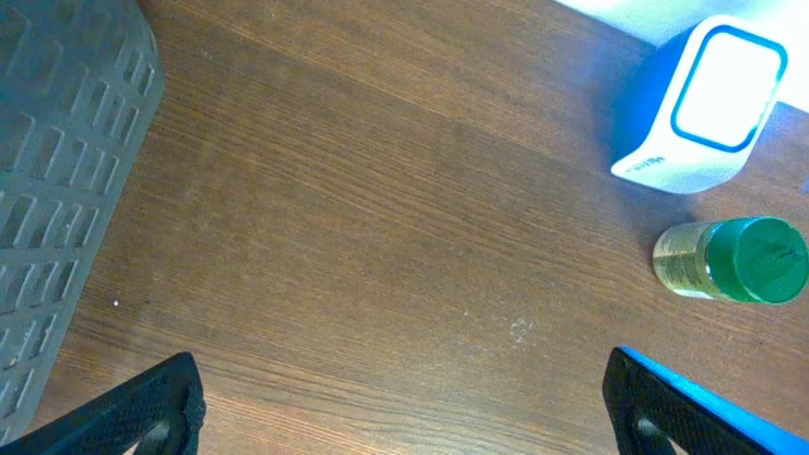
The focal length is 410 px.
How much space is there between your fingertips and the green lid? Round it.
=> 33 cm
